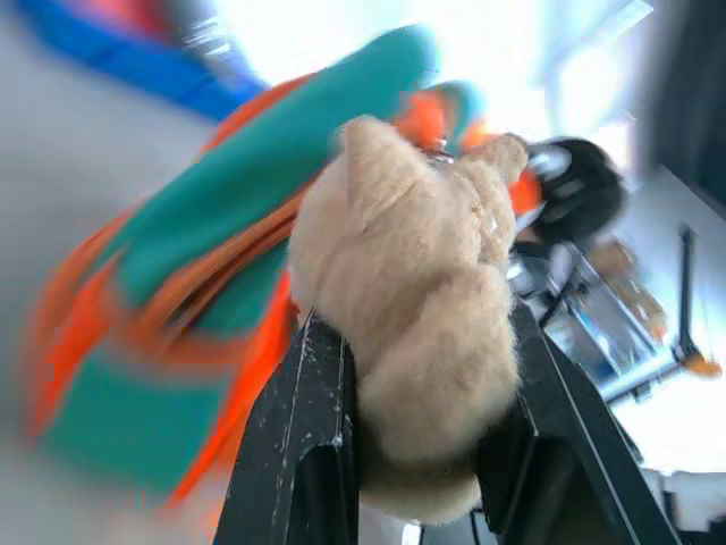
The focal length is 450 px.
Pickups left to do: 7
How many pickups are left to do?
There are 7 pickups left to do.
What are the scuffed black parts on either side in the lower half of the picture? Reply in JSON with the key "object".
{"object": "gripper jaws"}
What's the camera depth reading for the tan plush toy at (413, 341), in millimetres? Roughly is fine. Answer in JSON.
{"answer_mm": 61}
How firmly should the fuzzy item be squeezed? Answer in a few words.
Gently, since it's soft.
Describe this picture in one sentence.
A fuzzy tan plush toy is held between two black gripper jaws, with a blurry teal and orange item and a cluttered, bright room behind it.
